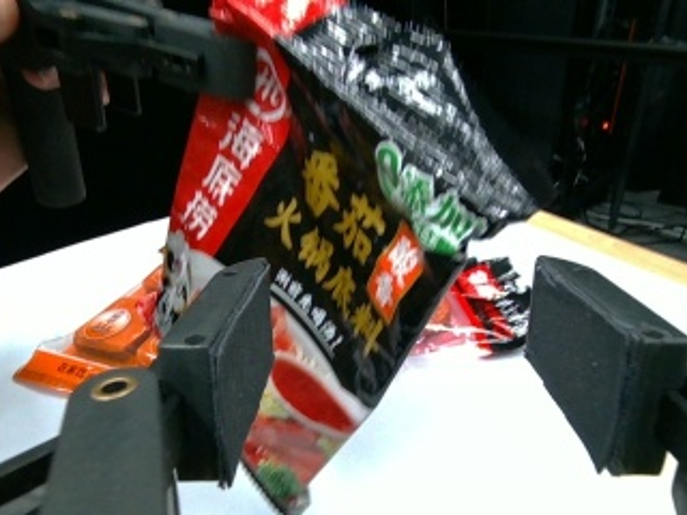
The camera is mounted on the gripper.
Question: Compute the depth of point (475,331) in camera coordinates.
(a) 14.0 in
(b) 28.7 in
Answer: (a) 14.0 in

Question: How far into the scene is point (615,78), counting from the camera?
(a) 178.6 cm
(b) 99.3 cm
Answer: (a) 178.6 cm

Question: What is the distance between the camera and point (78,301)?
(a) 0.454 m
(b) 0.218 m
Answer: (a) 0.454 m

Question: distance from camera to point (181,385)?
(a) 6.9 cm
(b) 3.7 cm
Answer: (a) 6.9 cm

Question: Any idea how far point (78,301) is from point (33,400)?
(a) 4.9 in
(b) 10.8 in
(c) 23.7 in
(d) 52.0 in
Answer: (a) 4.9 in

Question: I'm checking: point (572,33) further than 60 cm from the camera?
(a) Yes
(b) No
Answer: (a) Yes

